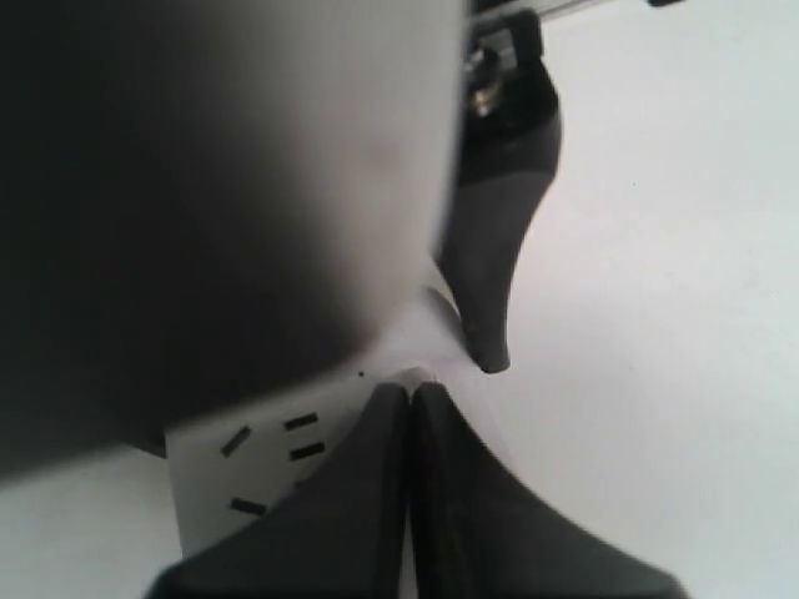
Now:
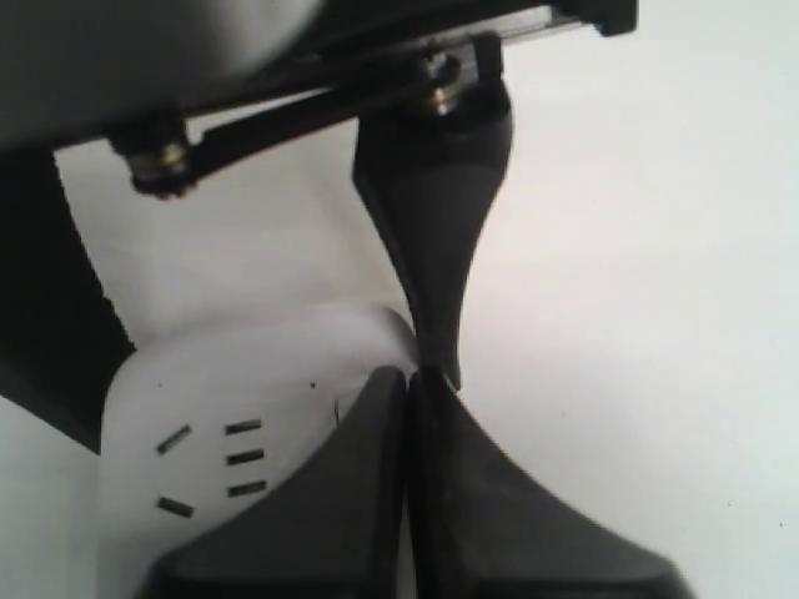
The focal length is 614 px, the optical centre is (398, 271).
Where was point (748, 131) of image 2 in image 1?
out of view
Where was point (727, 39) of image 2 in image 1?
out of view
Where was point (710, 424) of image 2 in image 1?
out of view
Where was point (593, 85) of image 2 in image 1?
out of view
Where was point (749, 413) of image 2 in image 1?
out of view
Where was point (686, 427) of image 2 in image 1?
[793, 336]
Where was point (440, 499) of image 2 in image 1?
on the gripper
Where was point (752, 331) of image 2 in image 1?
out of view
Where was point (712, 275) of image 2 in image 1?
out of view
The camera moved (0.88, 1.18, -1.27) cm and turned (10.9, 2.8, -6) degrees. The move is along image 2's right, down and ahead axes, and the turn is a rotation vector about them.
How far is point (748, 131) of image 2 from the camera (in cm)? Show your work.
Same point in image 1: out of view, so can't triangulate
Depth by eye ~ 18.8 cm
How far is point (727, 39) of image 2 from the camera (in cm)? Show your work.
Same point in image 1: out of view, so can't triangulate
Depth by eye ~ 20.7 cm
